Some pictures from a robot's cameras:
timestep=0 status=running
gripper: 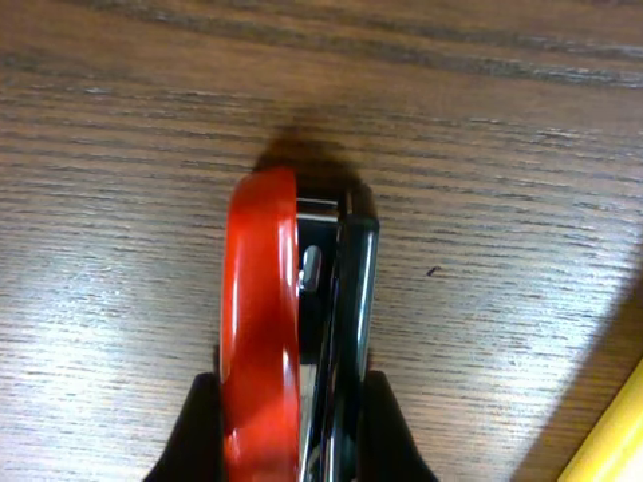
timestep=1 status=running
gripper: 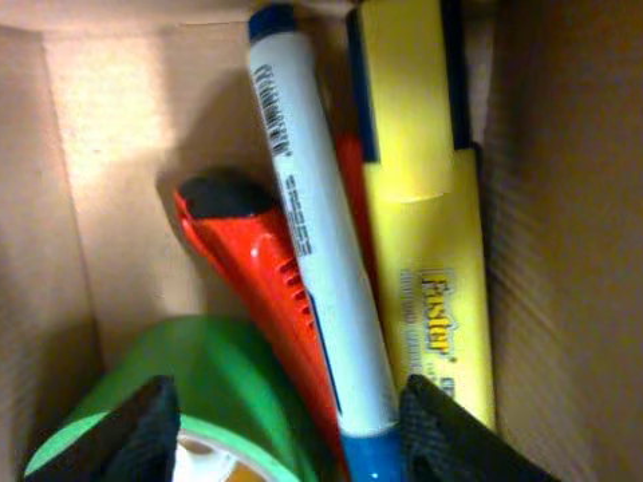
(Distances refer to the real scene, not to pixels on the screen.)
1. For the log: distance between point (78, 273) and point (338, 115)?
105mm
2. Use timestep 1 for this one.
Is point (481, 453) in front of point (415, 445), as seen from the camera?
Yes
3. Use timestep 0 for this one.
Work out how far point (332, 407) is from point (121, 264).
51mm
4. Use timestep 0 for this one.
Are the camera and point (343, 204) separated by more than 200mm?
No
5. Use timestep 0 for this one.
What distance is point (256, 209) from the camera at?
64mm
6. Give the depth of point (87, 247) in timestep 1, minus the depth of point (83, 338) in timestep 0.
51mm
